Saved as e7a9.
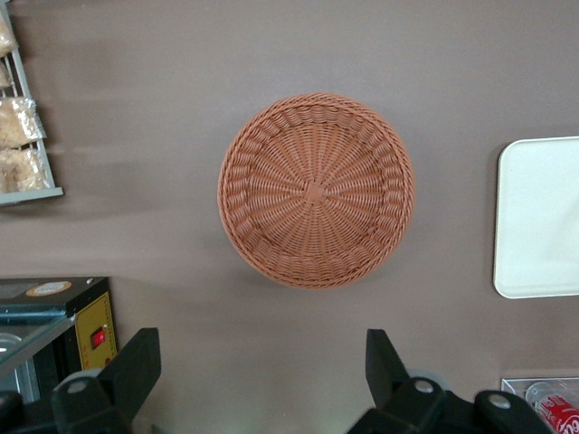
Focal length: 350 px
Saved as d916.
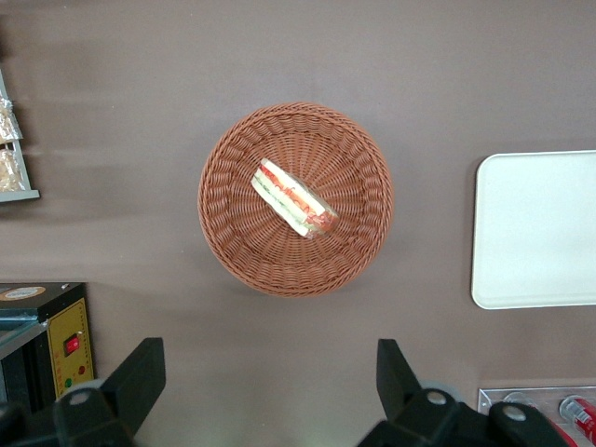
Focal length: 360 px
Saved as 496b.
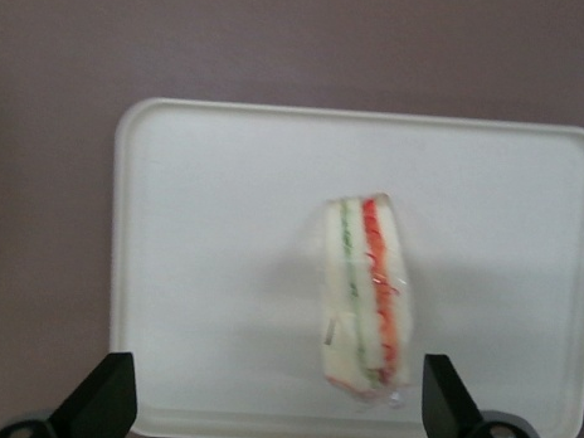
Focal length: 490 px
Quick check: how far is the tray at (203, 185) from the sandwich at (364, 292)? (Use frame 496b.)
15.0cm.
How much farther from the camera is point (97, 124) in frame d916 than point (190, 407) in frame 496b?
16.7cm.
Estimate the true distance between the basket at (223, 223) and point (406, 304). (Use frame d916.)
34.3cm.
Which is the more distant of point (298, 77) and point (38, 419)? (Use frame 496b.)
Point (298, 77).
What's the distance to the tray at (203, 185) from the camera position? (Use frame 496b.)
38.4cm.
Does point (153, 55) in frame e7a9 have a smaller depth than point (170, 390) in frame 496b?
Nope.
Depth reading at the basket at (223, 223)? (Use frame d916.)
57.4cm.
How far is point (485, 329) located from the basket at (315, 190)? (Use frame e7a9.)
39.3cm.
